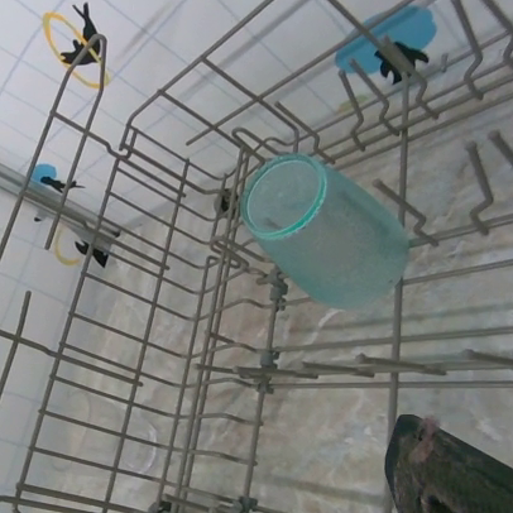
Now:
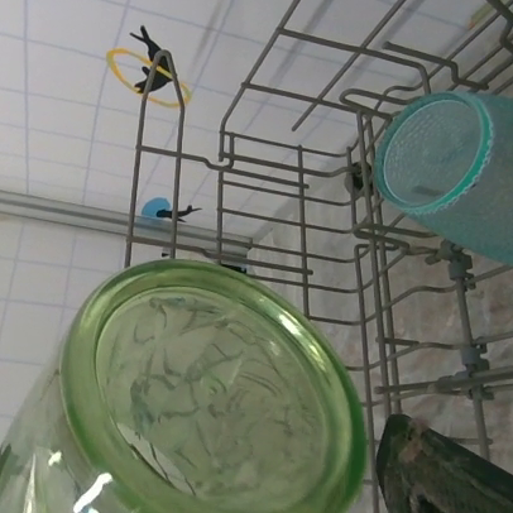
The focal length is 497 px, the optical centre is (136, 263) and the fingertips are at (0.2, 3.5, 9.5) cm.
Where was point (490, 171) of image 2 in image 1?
[316, 221]
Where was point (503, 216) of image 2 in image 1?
[315, 256]
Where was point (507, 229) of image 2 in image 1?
[315, 266]
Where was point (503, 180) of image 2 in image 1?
[322, 230]
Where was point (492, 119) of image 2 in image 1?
[327, 185]
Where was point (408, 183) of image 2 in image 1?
[262, 214]
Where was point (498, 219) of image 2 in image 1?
[312, 257]
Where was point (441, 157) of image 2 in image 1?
[289, 201]
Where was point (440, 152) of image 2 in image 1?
[289, 198]
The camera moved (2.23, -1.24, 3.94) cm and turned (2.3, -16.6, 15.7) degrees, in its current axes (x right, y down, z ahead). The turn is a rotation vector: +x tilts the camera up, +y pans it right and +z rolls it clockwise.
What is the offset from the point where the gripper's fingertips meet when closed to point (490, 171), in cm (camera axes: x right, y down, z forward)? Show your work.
Same point in image 1: (316, 221)
Lens distortion: too large to triangulate
Estimated depth ≈ 19.1 cm
Right of the camera ≈ 13.9 cm
Down from the camera ≈ -3.6 cm
From the fingertips = (right, down, depth) − fingertips = (13.9, -3.6, 19.1) − (0.2, 3.5, 9.5) = (13.7, -7.1, 9.6) cm
Between the fingers? no
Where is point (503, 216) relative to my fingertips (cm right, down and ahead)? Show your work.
Same point in image 1: (315, 256)
Lens distortion: small
With the camera's turn undone = (315, 256) rotated by (-2.3, 16.6, -15.7) degrees = (492, 198)
Parallax in y = 198 − 216 = -18 px
Pixels from centre = 198 − 263 = -65 px
Depth = (focal length × move down − pixels from centre × move ahead) ÷ parallax = (497 × (-1.24) − (-65) × 3.94) ÷ (-18) = (-616.28 − (-256.1)) ÷ (-18) = -360.18 ÷ (-18) = 20.0 cm
Right of the camera ≈ 15.0 cm
Down from the camera ≈ -1.9 cm
From the fingertips = (right, down, depth) − fingertips = (15.0, -1.9, 20.0) − (0.2, 3.5, 9.5) = (14.8, -5.4, 10.5) cm
Between the fingers? no
